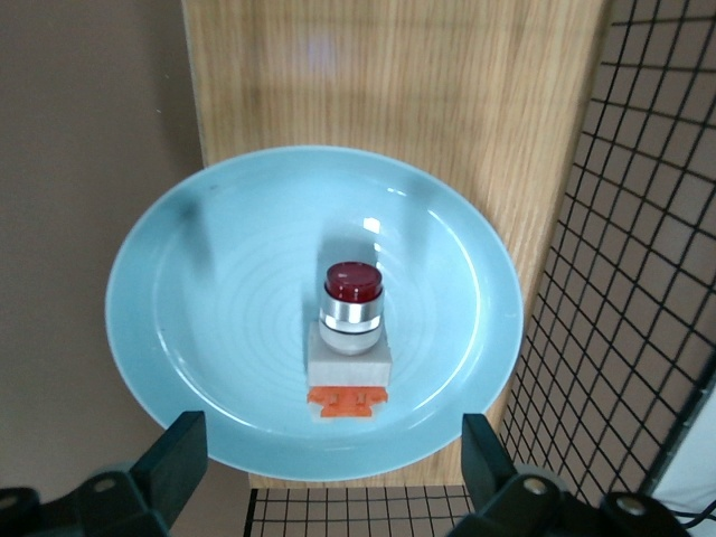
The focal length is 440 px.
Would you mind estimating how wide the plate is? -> ~17.9 centimetres
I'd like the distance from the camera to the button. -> ~17.8 centimetres
